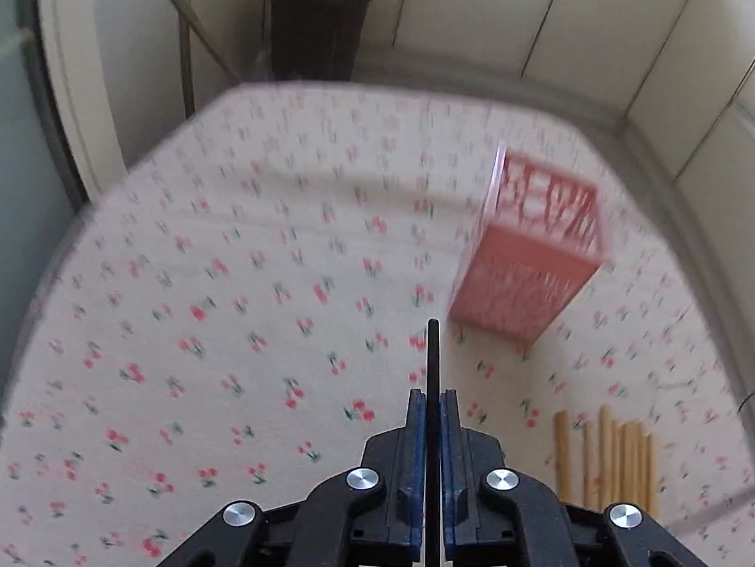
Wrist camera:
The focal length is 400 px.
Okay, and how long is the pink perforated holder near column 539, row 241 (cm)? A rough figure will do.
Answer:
Approx. 12 centimeters.
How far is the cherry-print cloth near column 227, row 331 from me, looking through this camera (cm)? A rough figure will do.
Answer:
Approx. 23 centimeters.
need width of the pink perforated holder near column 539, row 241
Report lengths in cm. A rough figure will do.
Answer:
Approx. 8 centimeters.
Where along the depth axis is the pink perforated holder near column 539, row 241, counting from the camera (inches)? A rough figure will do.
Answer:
Approx. 8 inches.
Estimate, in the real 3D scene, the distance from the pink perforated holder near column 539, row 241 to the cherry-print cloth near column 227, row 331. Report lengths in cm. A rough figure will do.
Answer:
Approx. 20 centimeters.
